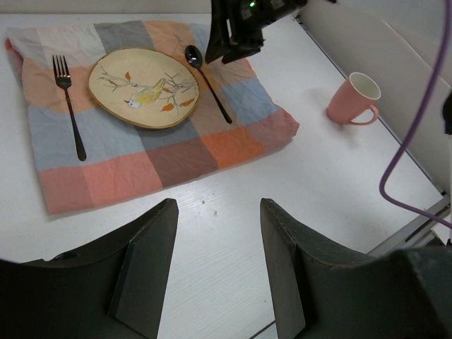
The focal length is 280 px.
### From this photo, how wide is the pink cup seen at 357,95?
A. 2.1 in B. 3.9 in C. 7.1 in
B

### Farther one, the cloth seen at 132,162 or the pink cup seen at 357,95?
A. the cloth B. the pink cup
B

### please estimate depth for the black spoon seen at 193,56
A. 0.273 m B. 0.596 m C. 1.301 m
B

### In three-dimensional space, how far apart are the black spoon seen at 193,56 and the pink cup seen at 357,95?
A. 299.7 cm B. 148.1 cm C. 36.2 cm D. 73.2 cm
C

